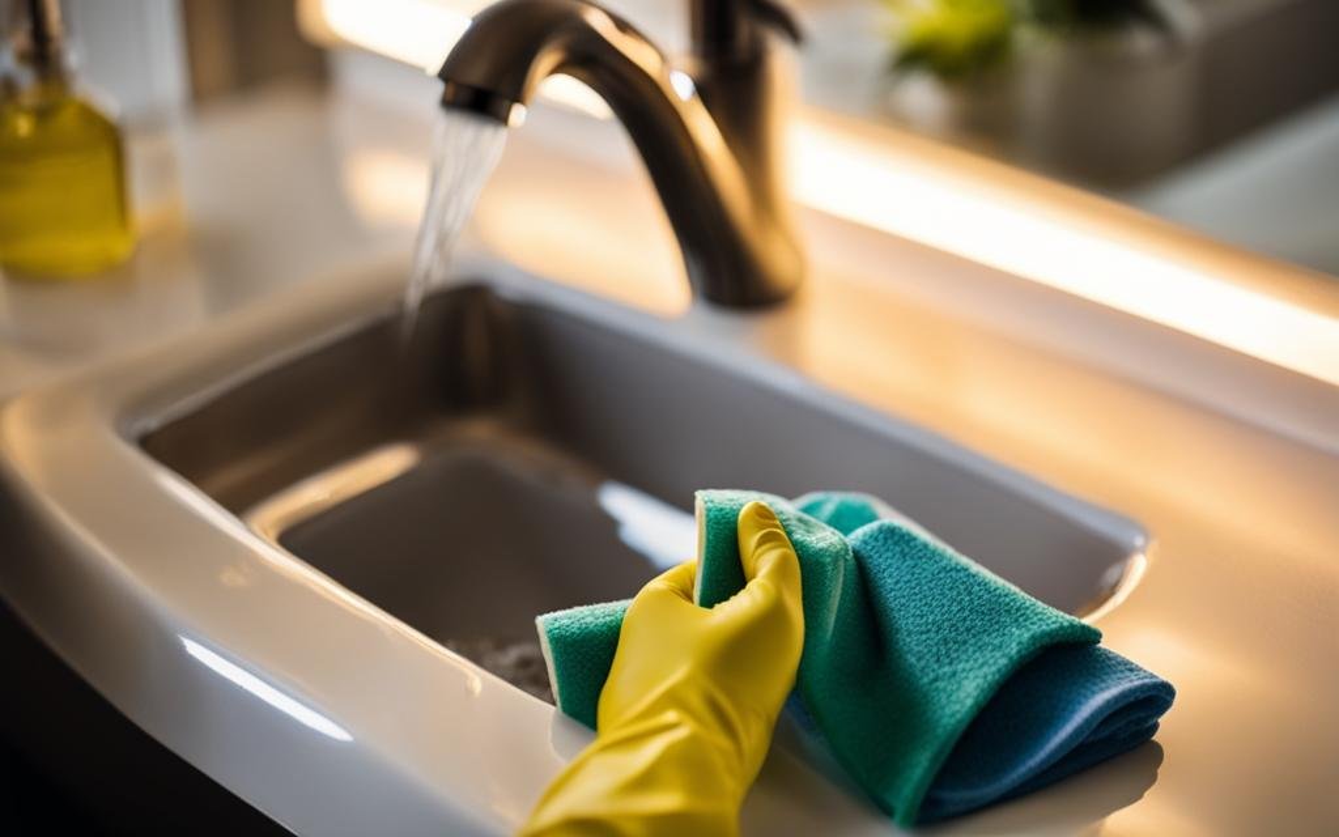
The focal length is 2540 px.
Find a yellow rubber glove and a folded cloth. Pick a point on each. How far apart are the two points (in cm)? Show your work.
Yellow rubber glove: at (687, 701), depth ≈ 82.5 cm
Folded cloth: at (905, 662), depth ≈ 86.1 cm
Gap in the image plane ≈ 7.5 cm
Depth gap = 86.1 − 82.5 = 3.6 cm
Distance = √(gap in the image plane² + depth gap²) = √(7.5² + 3.6²) = 8.3 cm
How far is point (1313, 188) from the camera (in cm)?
113.1
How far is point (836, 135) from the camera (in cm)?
122.0
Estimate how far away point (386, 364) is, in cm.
120.1
